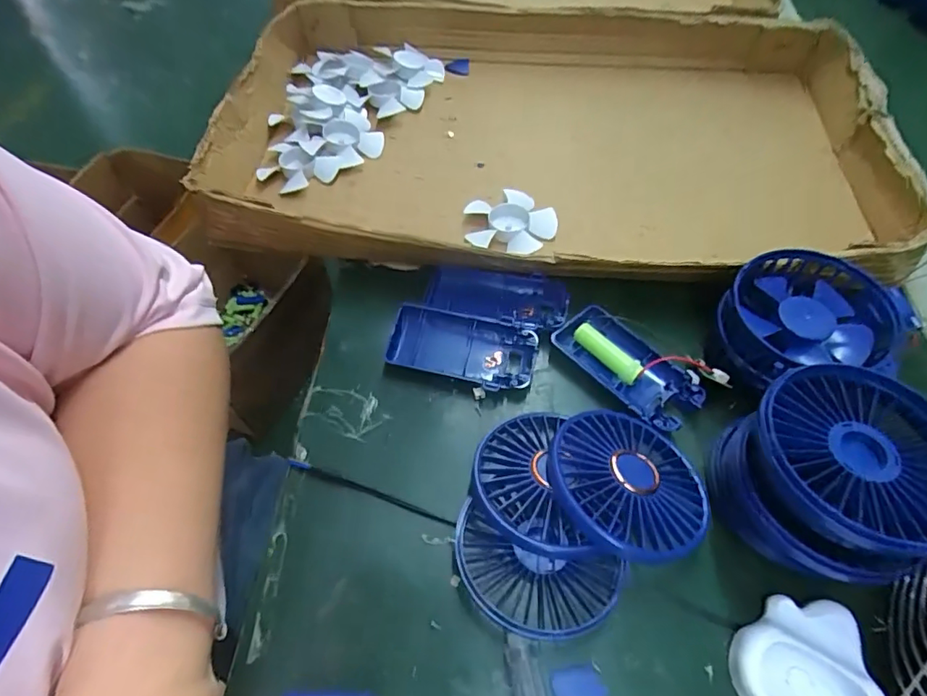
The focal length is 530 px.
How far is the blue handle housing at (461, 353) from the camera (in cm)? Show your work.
Edges: (392, 330), (534, 367)
True size ~ 9.5 cm
Size in the image = sqrt((534 - 392)**2 + (367 - 330)**2) = 147 px
Depth = focal length * true size / size in the image = 530 * 9.5 / 147 = 34.3 cm
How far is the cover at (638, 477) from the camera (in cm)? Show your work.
Edges: (551, 486), (703, 486)
True size ~ 8.0 cm
Size in the image = 703 - 551 = 152 px
Depth = focal length * true size / size in the image = 530 * 8.0 / 152 = 27.9 cm
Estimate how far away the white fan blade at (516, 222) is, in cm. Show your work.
Edges: (463, 213), (556, 213)
True size ~ 7.2 cm
Size in the image = 556 - 463 = 93 px
Depth = focal length * true size / size in the image = 530 * 7.2 / 93 = 41.0 cm
